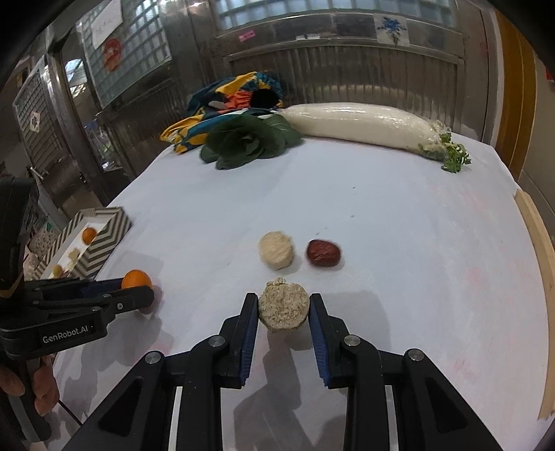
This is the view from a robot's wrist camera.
Tell me the distance from the camera to the spot at (269,374). Answer in cm. Round it. 12 cm
Which is the more faraway one, the spot at (199,214) or the spot at (197,314)? the spot at (199,214)
Which is farther out, the spot at (174,199) or the spot at (405,204)? the spot at (174,199)
Say the depth of the spot at (199,180). Answer in cm. Round it. 31 cm
How far off is the spot at (254,163) from whoever took this picture in cm? Round it. 31 cm
Now find how far the spot at (174,199) is from the spot at (254,163). Answer in cm. Round it. 14 cm
Not the pixel distance, the real one: how far is the spot at (199,180) from the spot at (405,204) in cm? Round it. 29 cm
